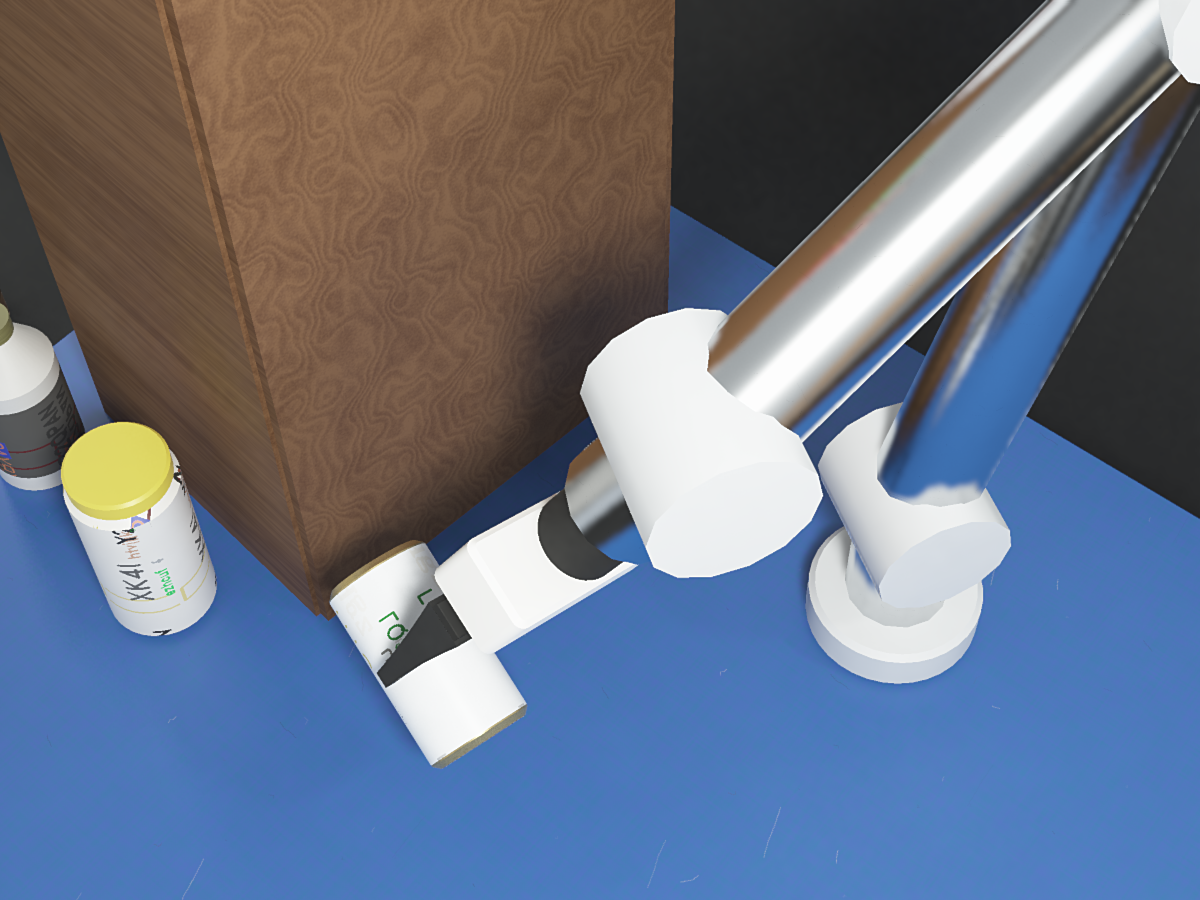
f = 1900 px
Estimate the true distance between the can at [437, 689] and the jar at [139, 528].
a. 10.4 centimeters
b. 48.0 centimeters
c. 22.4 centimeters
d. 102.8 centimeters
c

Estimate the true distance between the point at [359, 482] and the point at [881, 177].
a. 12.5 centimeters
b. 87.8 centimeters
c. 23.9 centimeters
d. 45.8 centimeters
d

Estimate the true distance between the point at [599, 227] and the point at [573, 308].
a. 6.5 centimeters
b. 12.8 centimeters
a

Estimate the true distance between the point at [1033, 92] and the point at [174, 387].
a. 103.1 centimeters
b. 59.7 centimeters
b

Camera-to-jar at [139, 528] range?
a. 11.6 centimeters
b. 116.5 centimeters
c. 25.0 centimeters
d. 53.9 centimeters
b

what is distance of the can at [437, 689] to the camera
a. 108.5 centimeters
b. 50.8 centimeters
a

